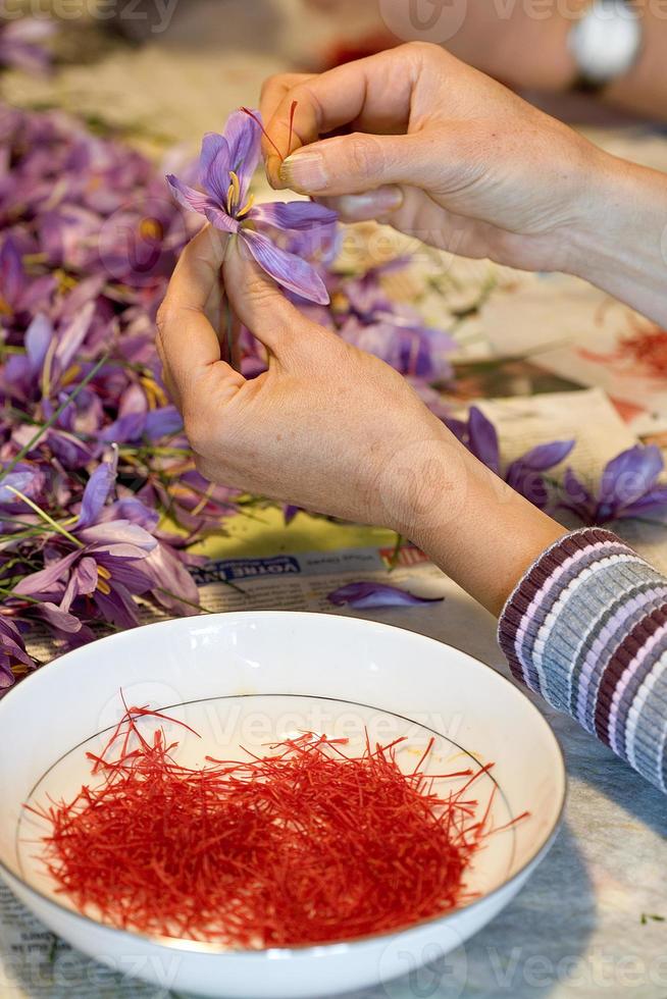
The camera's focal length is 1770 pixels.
Measured from the camera, the point at (532, 739) is 54 cm away.
Along the camera's viewing axis, the purple crocus flower at (251, 217) is 61 cm out.
Comparing the point at (479, 129) and the point at (294, 775), the more distant object is the point at (479, 129).
